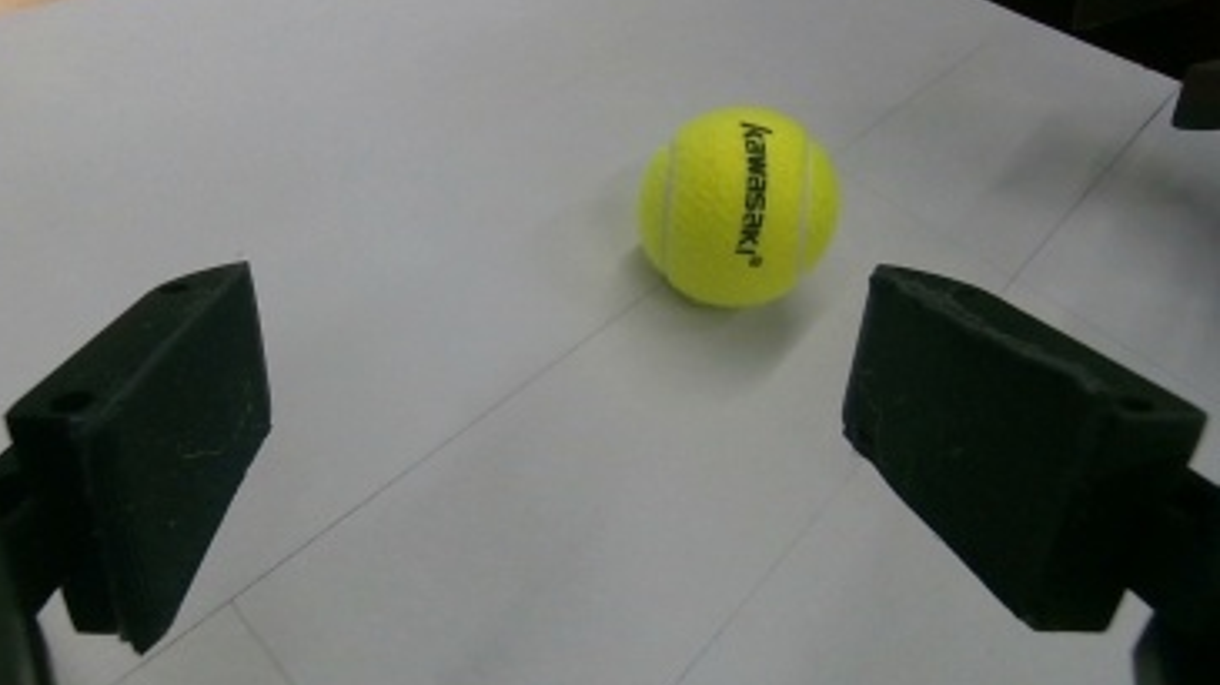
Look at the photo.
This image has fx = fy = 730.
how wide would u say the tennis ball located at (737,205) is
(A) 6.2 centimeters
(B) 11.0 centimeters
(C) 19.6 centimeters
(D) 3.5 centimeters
(A)
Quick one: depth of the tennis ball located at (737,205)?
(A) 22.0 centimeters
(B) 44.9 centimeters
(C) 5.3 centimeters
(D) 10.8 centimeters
(A)
